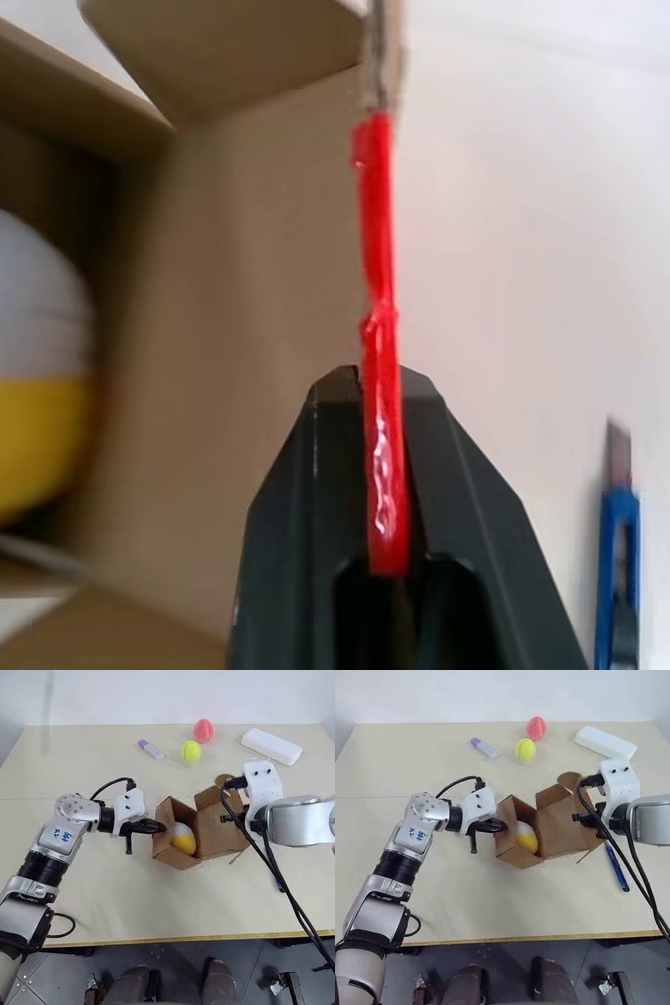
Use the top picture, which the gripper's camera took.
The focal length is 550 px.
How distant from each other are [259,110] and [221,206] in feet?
0.097

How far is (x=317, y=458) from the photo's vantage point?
0.215ft

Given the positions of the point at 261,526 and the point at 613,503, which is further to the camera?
the point at 613,503

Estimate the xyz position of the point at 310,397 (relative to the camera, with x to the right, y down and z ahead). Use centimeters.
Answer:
(-0.3, 0.8, 7.5)

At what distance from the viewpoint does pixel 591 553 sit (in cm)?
19.1

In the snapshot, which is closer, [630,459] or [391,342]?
[391,342]

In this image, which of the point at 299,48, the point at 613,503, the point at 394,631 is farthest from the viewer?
the point at 613,503

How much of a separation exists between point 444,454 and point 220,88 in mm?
131

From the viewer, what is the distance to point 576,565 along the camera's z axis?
0.624ft

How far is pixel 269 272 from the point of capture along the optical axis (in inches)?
5.59

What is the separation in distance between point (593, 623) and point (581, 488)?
4.4 centimetres

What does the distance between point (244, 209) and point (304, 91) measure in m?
0.035

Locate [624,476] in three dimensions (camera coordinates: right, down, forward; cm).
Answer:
(10.5, 5.1, 19.7)

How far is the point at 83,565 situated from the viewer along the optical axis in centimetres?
14.6

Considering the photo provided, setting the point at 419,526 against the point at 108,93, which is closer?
the point at 419,526

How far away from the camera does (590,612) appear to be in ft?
0.610

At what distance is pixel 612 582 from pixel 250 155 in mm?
184

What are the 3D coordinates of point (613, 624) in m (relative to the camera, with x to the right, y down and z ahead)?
(0.094, 0.098, 0.183)

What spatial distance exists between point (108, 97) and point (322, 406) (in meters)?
0.138

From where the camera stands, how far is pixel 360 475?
63mm

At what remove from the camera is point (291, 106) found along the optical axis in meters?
0.149

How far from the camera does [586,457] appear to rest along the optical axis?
0.199 meters

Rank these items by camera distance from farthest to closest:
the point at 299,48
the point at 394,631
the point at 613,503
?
the point at 613,503 → the point at 299,48 → the point at 394,631
